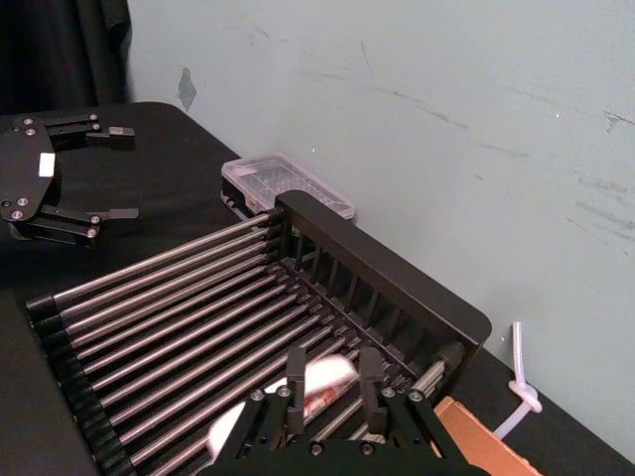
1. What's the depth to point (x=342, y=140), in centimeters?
Looks like 44 cm.
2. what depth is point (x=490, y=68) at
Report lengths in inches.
12 in, roughly.
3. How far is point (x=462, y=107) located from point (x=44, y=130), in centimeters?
It comes to 32 cm.
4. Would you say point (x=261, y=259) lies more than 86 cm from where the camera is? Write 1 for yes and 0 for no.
0
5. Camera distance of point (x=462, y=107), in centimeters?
The depth is 32 cm.
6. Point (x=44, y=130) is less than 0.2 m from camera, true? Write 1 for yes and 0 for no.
0
